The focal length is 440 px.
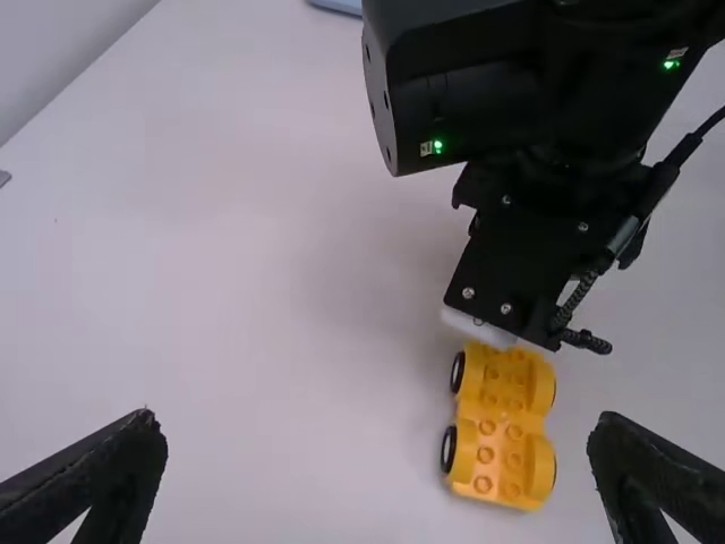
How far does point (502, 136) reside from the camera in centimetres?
15.6

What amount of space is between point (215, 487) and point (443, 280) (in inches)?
7.93

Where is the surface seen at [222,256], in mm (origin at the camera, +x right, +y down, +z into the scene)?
(-112, -15, 330)

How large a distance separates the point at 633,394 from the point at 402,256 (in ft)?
0.608

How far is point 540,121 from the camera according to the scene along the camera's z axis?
0.507 feet

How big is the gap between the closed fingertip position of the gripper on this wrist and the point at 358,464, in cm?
18.6

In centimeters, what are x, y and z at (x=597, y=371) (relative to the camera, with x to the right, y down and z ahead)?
(15.5, 6.5, 30.2)

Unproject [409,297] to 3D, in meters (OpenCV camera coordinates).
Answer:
(0.027, 0.015, 0.322)

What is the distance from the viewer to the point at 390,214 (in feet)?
1.177

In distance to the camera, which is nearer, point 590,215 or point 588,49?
point 588,49

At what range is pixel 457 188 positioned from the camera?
0.766 feet

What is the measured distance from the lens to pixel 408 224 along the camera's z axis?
35.5 centimetres

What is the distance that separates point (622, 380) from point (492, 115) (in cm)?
23.6

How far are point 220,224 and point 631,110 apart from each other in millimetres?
284

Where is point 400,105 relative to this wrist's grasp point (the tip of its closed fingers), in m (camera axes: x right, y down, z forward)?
(0.009, -0.089, 0.047)

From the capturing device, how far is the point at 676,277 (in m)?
0.346

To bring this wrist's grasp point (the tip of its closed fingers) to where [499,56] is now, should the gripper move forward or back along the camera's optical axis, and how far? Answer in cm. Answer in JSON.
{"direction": "forward", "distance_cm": 4.3}

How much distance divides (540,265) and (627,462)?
0.445 feet

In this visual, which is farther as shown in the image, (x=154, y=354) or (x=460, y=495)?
(x=154, y=354)

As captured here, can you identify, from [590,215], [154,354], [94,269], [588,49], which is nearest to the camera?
[588,49]

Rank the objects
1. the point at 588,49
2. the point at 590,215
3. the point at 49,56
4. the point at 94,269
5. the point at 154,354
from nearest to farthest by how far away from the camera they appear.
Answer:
the point at 588,49, the point at 590,215, the point at 154,354, the point at 94,269, the point at 49,56

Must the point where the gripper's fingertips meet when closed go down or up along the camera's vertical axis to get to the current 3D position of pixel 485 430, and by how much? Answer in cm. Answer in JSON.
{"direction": "down", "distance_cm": 5.4}

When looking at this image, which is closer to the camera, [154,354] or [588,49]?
[588,49]

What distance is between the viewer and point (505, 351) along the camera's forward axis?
281 millimetres

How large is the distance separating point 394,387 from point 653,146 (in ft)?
1.122

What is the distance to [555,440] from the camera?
0.277 m

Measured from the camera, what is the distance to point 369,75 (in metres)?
0.159
